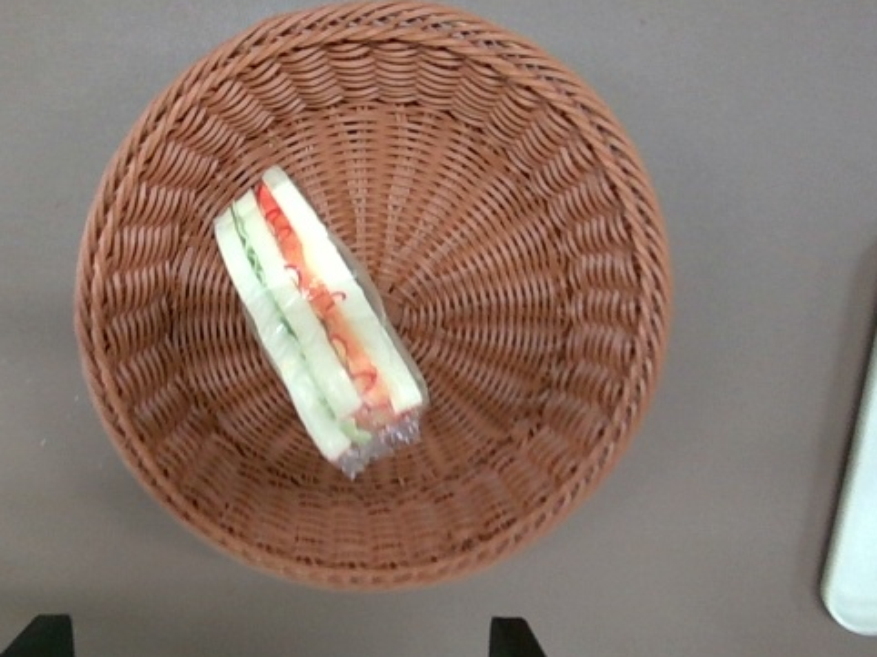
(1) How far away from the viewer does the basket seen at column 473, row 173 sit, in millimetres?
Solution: It's about 363mm away.
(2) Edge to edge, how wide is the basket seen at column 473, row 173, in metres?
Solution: Close to 0.285m.
